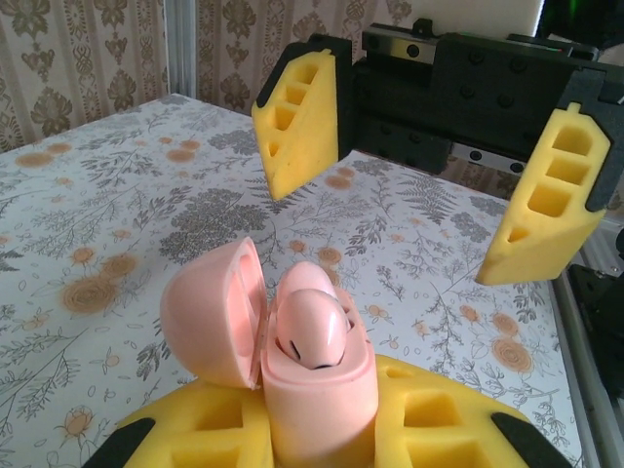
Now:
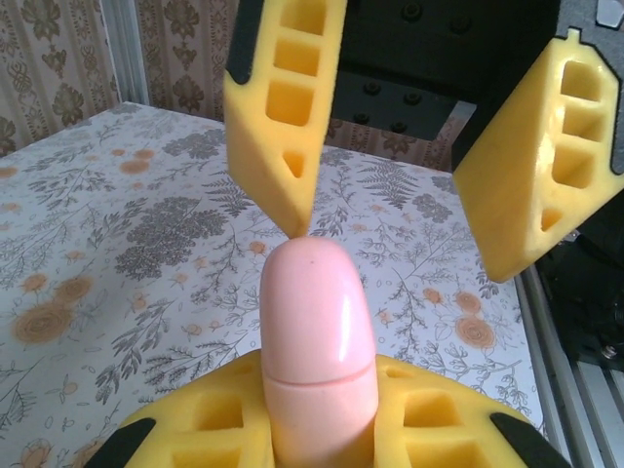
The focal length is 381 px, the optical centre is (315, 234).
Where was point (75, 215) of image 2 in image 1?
[123, 196]
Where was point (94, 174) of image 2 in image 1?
[142, 158]
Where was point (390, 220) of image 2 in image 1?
[428, 235]
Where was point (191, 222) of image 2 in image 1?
[233, 215]
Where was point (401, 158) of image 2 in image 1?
[439, 175]
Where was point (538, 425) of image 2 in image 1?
[576, 457]
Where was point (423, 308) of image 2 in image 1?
[460, 325]
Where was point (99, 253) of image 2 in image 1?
[145, 235]
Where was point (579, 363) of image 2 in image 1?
[620, 400]
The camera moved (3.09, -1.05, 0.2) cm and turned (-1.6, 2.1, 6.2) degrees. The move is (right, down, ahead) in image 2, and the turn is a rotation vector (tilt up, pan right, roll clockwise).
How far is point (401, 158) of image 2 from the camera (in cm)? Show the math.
Match in image 1: (439, 175)
Lens distortion: small
Without the rotation = (439, 175) rotated by (1.6, -2.1, -6.2) degrees = (417, 153)
Shift in x = 417 - 401 = 16 px
Pixels from centre = 417 - 315 = 102 px
Depth = (focal length * move right - pixels from centre * move ahead) / shift = (381 * 3.09 - 102 * 0.2) / 16 = (1177.29 - 20.4) / 16 = 1156.89 / 16 = 72.3 cm
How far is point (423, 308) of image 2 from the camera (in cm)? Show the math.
Match in image 1: (460, 325)
Lens distortion: small
Without the rotation = (460, 325) rotated by (1.6, -2.1, -6.2) degrees = (452, 298)
Shift in x = 452 - 423 = 29 px
Pixels from centre = 452 - 315 = 137 px
Depth = (focal length * move right - pixels from centre * move ahead) / shift = (381 * 3.09 - 137 * 0.2) / 29 = (1177.29 - 27.4) / 29 = 1149.89 / 29 = 39.7 cm
